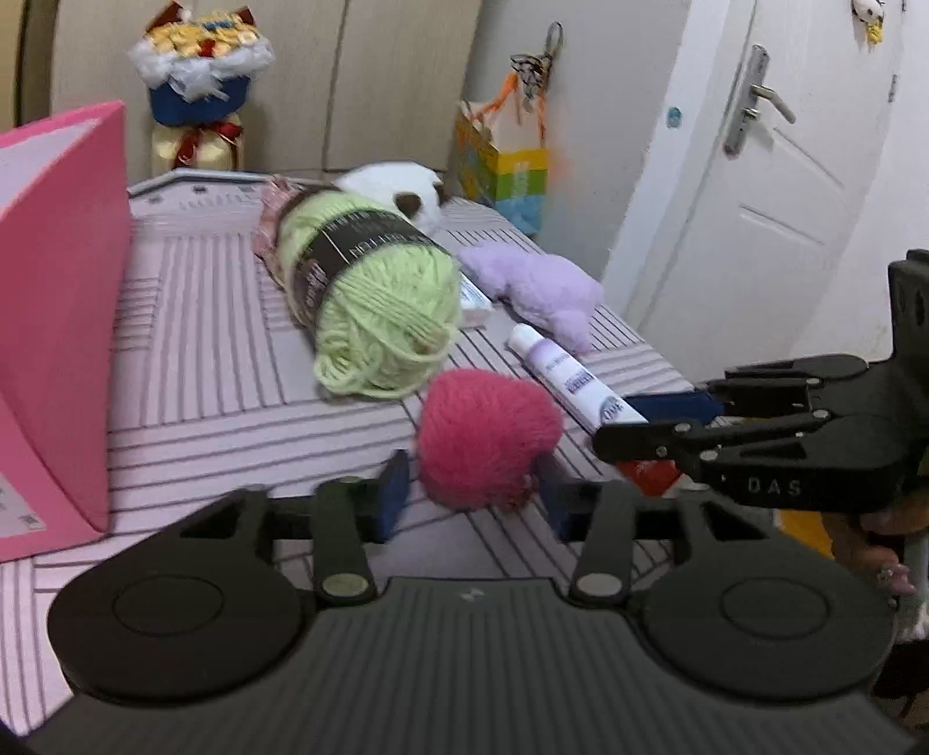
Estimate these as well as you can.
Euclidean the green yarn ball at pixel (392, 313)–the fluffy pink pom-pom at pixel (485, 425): 2.4 inches
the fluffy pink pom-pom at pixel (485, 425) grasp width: 1.7 inches
